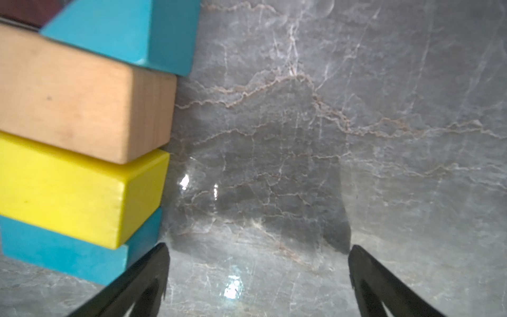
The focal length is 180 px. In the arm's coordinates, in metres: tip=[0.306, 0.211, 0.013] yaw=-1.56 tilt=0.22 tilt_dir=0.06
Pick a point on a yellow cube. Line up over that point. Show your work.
Yellow cube: at (88, 198)
Going straight down, the gripper lands at: (258, 247)
Error right in the image ≈ -0.058 m
Error up in the image ≈ 0.044 m
Image right, in the arm's axes = (cos(yaw), sin(yaw)) = (cos(-1.56), sin(-1.56)) = (0.011, -1.000)
Image up, in the arm's axes = (-sin(yaw), cos(yaw)) = (1.000, 0.011)
Move = error right * image right + error up * image up = -0.058 * (0.011, -1.000) + 0.044 * (1.000, 0.011) = (0.043, 0.058) m
Target = tip + move = (0.306, 0.211) + (0.043, 0.058) = (0.349, 0.269) m
Length of the move = sqrt(0.043^2 + 0.058^2) = 0.072 m
Lined up before moving (within 0.02 m)? 0.072 >= 0.02, so no
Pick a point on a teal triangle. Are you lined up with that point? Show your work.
Teal triangle: at (141, 32)
Going straight down, the gripper lands at: (258, 247)
Error right in the image ≈ -0.032 m
Error up in the image ≈ 0.090 m
Image right, in the arm's axes = (cos(yaw), sin(yaw)) = (cos(-1.56), sin(-1.56)) = (0.011, -1.000)
Image up, in the arm's axes = (-sin(yaw), cos(yaw)) = (1.000, 0.011)
Move = error right * image right + error up * image up = -0.032 * (0.011, -1.000) + 0.090 * (1.000, 0.011) = (0.090, 0.033) m
Target = tip + move = (0.306, 0.211) + (0.090, 0.033) = (0.396, 0.244) m
Length of the move = sqrt(0.090^2 + 0.033^2) = 0.096 m
Lined up (within 0.02 m)? 0.096 >= 0.02, so no
